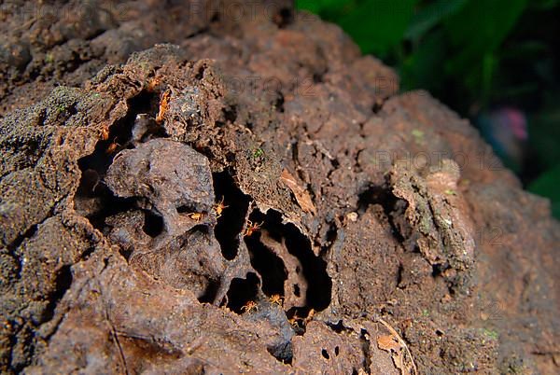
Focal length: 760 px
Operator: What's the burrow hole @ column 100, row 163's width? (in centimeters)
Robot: 2.7 cm
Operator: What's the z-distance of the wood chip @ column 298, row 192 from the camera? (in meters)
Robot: 0.224 m
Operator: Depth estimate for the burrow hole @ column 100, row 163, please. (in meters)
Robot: 0.210 m
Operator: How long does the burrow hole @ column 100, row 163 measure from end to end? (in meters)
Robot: 0.040 m
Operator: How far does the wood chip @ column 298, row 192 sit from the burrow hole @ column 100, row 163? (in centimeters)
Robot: 5.7 cm
